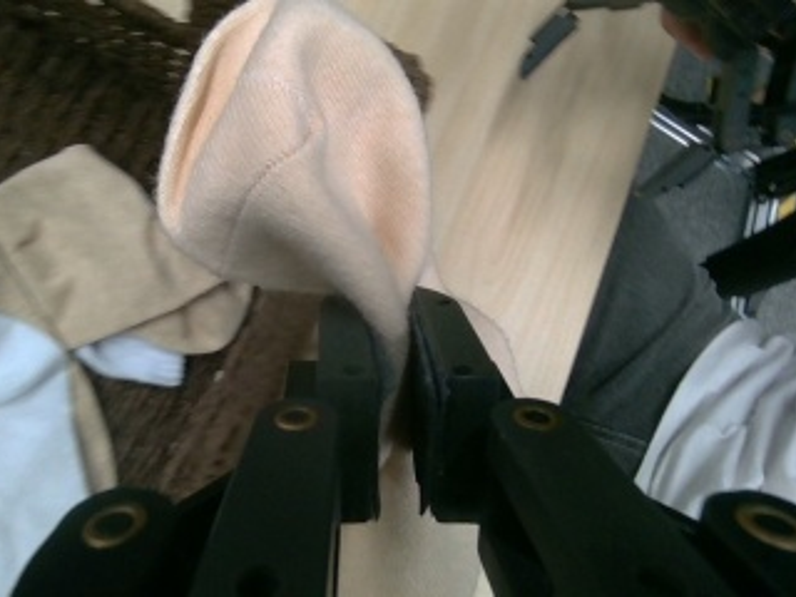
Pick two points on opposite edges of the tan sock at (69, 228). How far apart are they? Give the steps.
Actual size ≈ 7.7 cm
Edges: (30, 322), (100, 157)
Size in pixels = √((100 - 30)² + (322 - 157)²) = 179 px
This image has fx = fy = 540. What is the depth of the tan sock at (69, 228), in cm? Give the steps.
Distance = focal length × actual size / size in pixels = 540 × 7.7 / 179 = 23.2 cm
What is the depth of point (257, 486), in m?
0.057
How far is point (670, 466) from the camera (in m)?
0.383
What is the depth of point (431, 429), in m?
0.078
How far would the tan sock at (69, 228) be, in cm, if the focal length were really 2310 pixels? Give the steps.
Distance = focal length × actual size / size in pixels = 2310 × 7.7 / 179 = 99.4 cm
